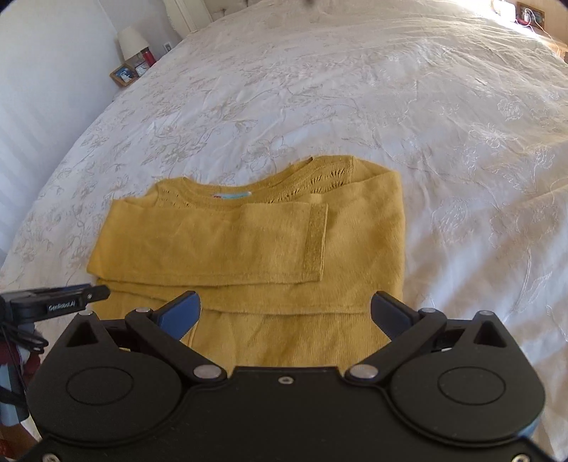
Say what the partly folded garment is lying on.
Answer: It is lying on a white bed cover.
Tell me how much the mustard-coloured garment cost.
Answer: I can't tell its price from the photo.
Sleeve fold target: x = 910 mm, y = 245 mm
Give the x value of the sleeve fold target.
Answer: 910 mm
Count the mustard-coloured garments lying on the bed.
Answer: One.
Does point x=443, y=257 lie beyond 4 inches of the camera? Format: JSON
Answer: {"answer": true}
